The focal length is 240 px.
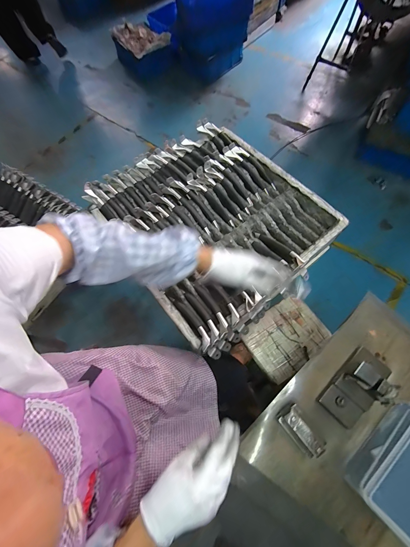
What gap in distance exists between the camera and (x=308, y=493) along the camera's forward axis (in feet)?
1.261

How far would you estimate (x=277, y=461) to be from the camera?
409 mm

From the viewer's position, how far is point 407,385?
42.9cm

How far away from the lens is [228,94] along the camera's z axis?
2.120 metres

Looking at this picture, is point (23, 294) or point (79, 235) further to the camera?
point (79, 235)

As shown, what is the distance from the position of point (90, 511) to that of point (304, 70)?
9.757 ft

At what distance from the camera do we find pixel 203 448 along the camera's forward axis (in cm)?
33.1

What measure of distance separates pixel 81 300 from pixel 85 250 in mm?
1074

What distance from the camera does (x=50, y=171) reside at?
178.4 cm

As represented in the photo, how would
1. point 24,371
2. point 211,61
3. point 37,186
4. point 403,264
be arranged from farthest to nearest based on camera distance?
point 211,61 → point 403,264 → point 37,186 → point 24,371

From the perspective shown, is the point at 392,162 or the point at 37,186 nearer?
the point at 37,186

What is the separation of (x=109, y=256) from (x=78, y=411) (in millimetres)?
225

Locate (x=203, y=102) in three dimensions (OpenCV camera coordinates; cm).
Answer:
(-1.2, -151.6, 210.2)

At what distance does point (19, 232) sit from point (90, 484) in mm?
324

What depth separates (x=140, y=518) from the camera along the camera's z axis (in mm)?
297

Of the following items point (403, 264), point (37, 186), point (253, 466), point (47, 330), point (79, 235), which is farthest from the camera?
point (403, 264)

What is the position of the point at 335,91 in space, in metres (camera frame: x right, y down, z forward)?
(1.177, -1.634, 2.136)

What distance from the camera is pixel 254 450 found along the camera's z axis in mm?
422

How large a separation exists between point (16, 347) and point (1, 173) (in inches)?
41.80

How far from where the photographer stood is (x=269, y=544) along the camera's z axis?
1.197 feet

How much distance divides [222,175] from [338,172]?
1.365m

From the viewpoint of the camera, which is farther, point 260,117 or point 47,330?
point 260,117

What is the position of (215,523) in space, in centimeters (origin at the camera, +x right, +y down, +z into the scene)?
(1.7, 40.0, 38.0)
